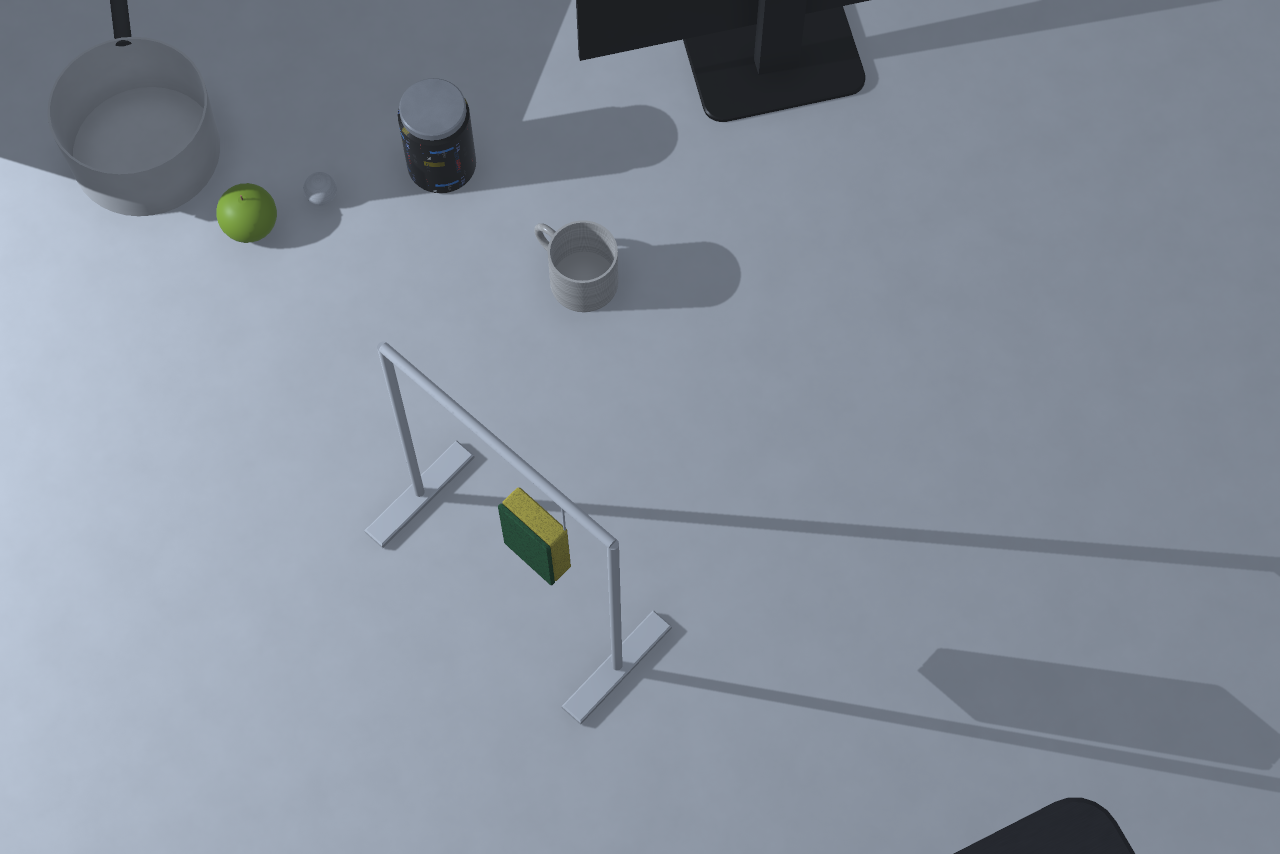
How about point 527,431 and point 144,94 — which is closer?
point 527,431

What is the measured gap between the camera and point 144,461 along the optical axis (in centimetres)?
276.5

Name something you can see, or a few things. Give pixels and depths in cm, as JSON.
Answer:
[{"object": "sponge", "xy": [534, 535], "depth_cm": 235.9}]

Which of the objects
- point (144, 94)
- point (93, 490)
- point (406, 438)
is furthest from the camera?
point (144, 94)

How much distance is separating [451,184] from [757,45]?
43.8cm

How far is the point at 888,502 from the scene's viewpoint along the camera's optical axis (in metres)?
2.743

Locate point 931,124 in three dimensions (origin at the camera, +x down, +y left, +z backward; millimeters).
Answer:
(-396, -382, -2950)

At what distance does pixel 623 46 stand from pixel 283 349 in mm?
579

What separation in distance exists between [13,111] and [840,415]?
1157mm

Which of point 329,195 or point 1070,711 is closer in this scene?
point 1070,711

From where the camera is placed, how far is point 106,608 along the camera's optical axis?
269.1 cm

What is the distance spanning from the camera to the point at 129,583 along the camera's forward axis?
8.869 ft

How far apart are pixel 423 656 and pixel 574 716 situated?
0.196 metres

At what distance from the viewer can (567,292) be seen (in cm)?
280.2

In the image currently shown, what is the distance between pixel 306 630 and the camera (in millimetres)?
2680

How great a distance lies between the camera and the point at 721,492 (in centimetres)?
274.8

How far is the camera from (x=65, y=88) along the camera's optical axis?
112.93 inches

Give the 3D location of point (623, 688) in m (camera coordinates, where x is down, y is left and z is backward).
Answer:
(0.308, 0.019, -2.652)
